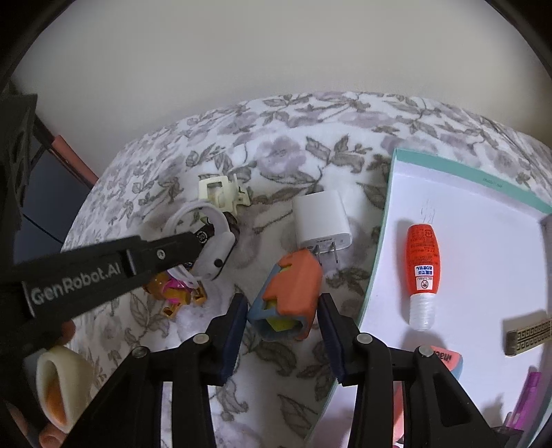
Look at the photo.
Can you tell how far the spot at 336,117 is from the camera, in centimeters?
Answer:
25.0cm or so.
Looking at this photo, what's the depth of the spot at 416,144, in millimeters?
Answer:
189mm, roughly.
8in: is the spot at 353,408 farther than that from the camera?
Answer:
Nope.
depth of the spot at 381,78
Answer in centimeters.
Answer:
That's 24.5cm.
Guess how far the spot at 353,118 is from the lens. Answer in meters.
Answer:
Roughly 0.239m from the viewpoint.
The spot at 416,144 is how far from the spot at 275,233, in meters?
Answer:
Around 0.193m, point to point.
